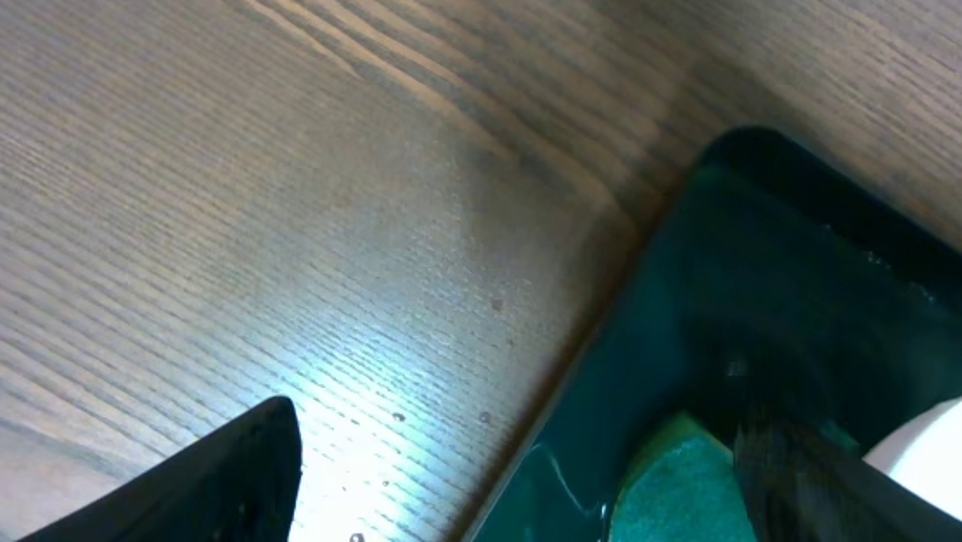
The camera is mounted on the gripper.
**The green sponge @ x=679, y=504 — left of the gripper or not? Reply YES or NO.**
NO

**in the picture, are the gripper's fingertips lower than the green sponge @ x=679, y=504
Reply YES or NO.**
NO

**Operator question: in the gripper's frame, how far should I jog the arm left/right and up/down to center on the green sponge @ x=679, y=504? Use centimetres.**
6.3 centimetres to the right; 11.8 centimetres down

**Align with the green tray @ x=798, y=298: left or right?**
Right

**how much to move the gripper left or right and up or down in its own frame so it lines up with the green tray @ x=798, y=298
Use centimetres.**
12.6 centimetres to the right; 6.5 centimetres down

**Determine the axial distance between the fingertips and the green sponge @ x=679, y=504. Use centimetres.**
7.7 centimetres

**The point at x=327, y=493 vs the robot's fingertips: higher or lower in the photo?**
Lower

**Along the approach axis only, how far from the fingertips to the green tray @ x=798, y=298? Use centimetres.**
14.2 centimetres

